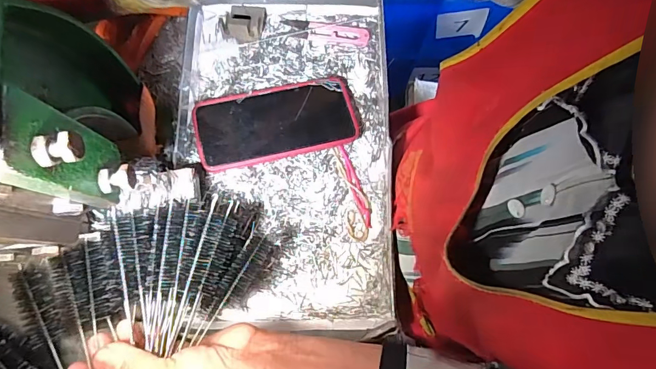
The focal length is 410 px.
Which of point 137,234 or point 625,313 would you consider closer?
point 625,313

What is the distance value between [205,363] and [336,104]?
0.884ft

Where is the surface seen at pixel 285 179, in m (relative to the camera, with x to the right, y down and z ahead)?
(-0.044, -0.006, 0.424)

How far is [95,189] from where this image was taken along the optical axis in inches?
9.16

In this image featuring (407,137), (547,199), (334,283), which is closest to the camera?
(547,199)

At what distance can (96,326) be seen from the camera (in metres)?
0.301

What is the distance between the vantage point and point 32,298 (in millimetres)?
302

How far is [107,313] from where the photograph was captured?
30.7 centimetres

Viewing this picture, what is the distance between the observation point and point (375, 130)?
446mm

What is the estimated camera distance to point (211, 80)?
45.1 centimetres

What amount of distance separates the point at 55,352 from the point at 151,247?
89 millimetres

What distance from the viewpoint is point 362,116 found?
0.452 metres

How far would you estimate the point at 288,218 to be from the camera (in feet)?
1.368

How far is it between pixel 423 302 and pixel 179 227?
0.231 metres

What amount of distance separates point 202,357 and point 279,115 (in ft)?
0.770

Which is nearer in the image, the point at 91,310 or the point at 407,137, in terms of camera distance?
the point at 91,310

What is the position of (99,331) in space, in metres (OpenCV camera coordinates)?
(-0.162, 0.103, 0.300)

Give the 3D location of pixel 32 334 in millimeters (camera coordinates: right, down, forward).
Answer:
(-208, 105, 299)

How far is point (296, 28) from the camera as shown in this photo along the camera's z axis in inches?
18.34

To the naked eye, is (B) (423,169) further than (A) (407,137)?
No

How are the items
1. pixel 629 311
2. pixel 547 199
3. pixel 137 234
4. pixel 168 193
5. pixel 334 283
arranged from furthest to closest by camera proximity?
pixel 334 283
pixel 168 193
pixel 137 234
pixel 547 199
pixel 629 311

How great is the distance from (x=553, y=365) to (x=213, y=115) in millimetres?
349

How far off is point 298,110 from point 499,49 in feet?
0.697
